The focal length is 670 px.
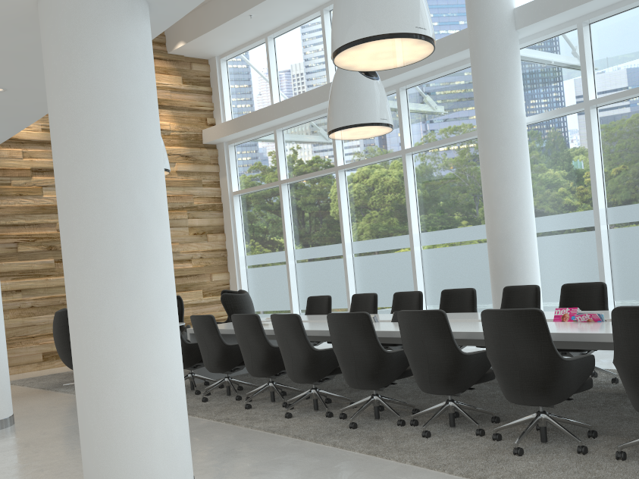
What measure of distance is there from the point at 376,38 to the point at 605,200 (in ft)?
16.3

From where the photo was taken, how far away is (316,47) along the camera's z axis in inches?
509

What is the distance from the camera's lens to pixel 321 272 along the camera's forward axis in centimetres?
1303

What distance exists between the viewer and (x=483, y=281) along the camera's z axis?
10.4m

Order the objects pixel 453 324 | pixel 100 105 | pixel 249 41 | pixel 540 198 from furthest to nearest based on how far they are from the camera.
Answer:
pixel 249 41, pixel 540 198, pixel 453 324, pixel 100 105

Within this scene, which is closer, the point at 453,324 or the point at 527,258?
the point at 453,324

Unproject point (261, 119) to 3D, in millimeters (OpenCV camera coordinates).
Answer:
(-1127, -2340, 13271)

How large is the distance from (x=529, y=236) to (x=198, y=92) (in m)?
8.39

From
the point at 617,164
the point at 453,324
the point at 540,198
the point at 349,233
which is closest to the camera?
the point at 453,324

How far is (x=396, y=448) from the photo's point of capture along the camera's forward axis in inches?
188

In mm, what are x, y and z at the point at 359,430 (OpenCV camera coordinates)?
(326, 1550, 5373)

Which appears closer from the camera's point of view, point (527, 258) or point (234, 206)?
point (527, 258)

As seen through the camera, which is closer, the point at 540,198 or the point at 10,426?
the point at 10,426

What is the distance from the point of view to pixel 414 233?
11.2 m

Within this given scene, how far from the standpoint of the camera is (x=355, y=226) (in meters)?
12.3

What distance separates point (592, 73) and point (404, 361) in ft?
17.9

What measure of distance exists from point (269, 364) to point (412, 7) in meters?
3.52

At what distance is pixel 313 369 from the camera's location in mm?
6019

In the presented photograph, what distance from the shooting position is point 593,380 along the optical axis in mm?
6524

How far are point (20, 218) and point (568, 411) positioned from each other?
399 inches

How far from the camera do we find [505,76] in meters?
9.08

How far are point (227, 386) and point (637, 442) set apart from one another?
4.57m

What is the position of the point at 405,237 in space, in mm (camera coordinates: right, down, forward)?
(1460, -28, 11510)
